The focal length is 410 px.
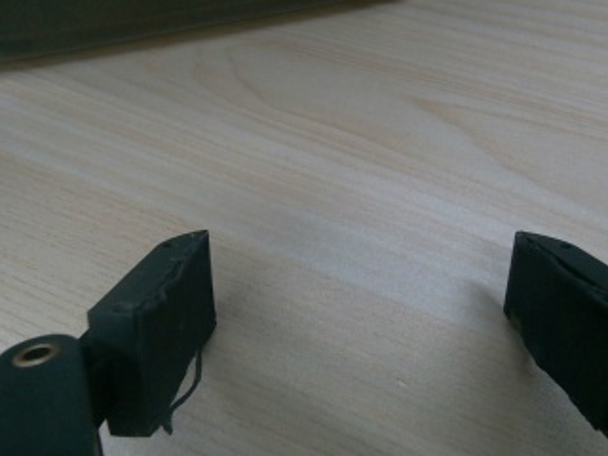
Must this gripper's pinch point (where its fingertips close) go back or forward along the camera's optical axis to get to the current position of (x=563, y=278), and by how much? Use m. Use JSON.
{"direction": "back", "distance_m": 0.042}

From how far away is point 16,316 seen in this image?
10.8 centimetres

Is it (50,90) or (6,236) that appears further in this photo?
(50,90)

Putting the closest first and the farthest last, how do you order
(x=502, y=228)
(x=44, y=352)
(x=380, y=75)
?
(x=44, y=352) → (x=502, y=228) → (x=380, y=75)

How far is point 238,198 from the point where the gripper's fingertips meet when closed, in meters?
0.04

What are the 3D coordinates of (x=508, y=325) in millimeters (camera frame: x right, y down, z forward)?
(51, 24, 100)

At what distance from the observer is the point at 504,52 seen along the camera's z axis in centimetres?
14.7

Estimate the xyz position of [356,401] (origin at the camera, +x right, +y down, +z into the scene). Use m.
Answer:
(0.012, 0.040, 0.094)

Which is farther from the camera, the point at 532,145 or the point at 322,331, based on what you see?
the point at 532,145

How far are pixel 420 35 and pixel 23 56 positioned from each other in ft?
0.47

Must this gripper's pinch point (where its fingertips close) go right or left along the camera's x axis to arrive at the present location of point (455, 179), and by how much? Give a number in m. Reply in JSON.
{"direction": "right", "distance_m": 0.031}

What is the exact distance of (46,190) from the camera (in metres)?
0.13

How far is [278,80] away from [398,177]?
56 millimetres

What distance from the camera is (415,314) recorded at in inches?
4.05

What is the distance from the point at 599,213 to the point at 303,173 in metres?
0.09

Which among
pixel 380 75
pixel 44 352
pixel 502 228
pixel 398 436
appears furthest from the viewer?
pixel 380 75

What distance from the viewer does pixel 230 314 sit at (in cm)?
10.5

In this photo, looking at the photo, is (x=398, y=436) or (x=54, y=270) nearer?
(x=398, y=436)

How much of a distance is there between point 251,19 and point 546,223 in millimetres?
129

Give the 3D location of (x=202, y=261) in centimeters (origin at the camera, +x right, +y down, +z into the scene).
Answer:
(-2.0, 0.7, 8.2)

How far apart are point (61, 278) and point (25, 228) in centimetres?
2.1

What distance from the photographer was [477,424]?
0.09 meters

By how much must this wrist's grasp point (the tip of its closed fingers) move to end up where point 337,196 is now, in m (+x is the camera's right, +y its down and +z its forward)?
(-0.004, -0.016, 0.009)

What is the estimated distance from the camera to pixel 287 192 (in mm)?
122

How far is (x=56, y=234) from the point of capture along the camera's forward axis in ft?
0.39

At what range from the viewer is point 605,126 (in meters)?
0.13

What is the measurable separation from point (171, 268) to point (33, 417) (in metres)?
0.03
